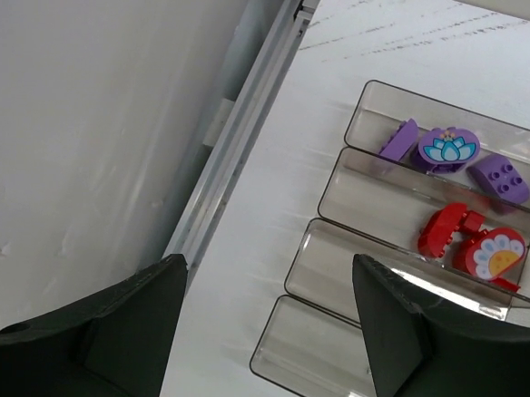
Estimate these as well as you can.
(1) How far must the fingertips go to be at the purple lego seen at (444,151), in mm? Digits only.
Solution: 298
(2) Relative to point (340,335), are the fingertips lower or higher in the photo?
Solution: higher
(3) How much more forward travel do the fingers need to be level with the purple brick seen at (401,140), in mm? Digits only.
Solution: 223
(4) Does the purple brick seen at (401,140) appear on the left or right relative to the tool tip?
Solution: right
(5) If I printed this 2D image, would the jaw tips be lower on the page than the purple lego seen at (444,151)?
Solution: yes
